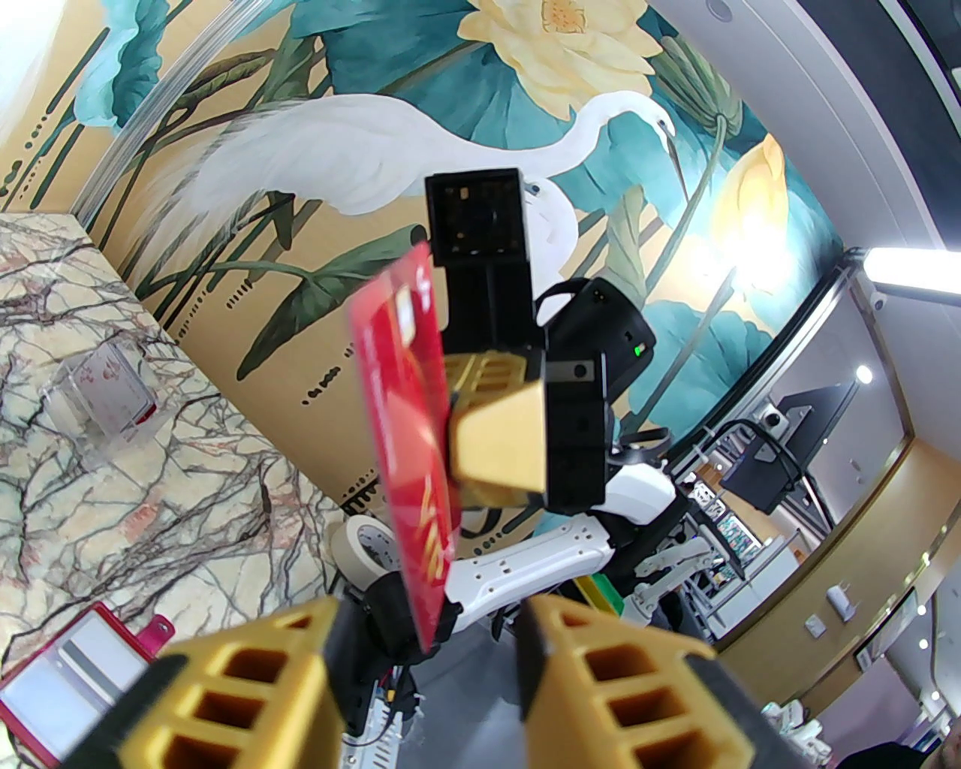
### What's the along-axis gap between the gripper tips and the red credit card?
approximately 26 millimeters

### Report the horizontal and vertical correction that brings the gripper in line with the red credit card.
2 millimeters to the left and 50 millimeters up

